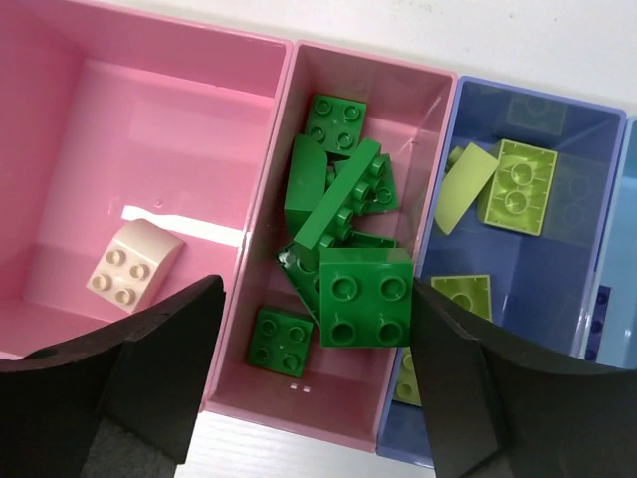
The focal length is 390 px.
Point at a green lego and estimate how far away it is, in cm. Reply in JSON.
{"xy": [280, 344], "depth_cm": 21.7}
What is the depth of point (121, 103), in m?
0.244
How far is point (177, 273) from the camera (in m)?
0.238
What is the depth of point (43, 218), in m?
0.240
